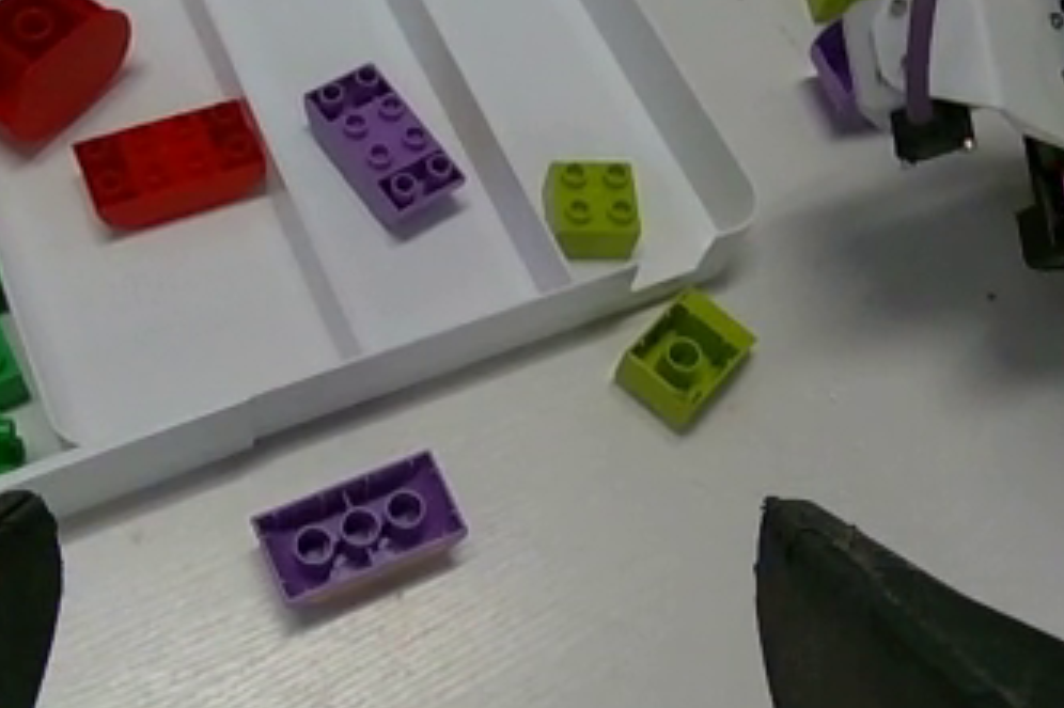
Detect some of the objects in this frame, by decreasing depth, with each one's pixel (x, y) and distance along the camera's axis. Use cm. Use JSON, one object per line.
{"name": "green toy brick", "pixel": [591, 209], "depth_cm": 46.8}
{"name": "purple toy brick", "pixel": [392, 161], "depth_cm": 46.8}
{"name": "red toy brick", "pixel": [206, 158], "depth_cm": 45.8}
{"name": "green toy brick", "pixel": [690, 354], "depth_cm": 45.7}
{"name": "purple toy brick", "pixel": [363, 530], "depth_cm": 42.2}

